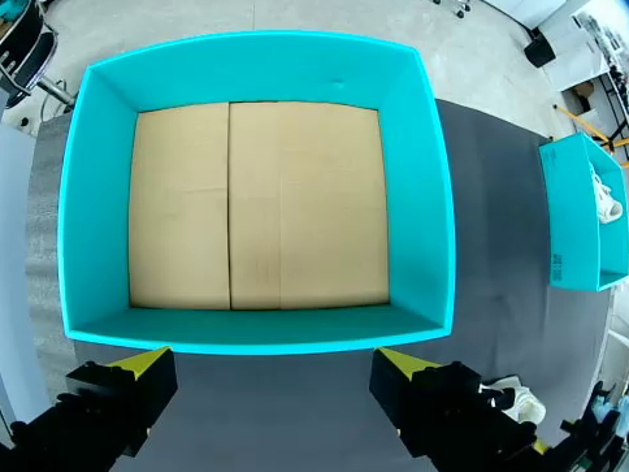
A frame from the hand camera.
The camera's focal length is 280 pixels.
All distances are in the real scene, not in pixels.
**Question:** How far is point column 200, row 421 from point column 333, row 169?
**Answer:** 41.1 cm

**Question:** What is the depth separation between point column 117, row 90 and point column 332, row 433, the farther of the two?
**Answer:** 9.6 cm

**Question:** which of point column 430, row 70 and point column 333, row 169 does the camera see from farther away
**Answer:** point column 430, row 70

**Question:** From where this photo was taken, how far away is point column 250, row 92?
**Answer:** 32.2 cm

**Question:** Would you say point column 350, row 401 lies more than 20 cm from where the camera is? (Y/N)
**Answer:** Y

